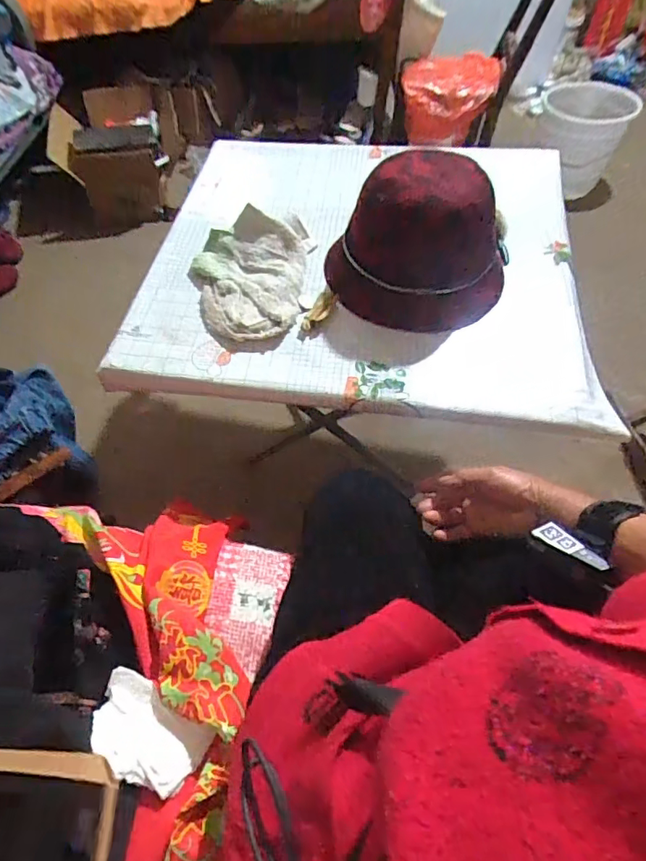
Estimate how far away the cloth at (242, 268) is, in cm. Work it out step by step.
Edges: (251, 203), (251, 348)
Real size ≈ 20.1 cm
Apparent size = 348 − 203 = 145 px
Focal length ≈ 510 px
Depth = focal length × real size / apparent size = 510 × 20.1 / 145 = 70.7 cm
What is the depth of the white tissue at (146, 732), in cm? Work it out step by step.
Edges: (107, 685), (202, 761)
Real size ≈ 11.7 cm
Apparent size = √((202 − 107)² + (761 − 685)²) = 122 px
Depth = focal length × real size / apparent size = 510 × 11.7 / 122 = 48.9 cm
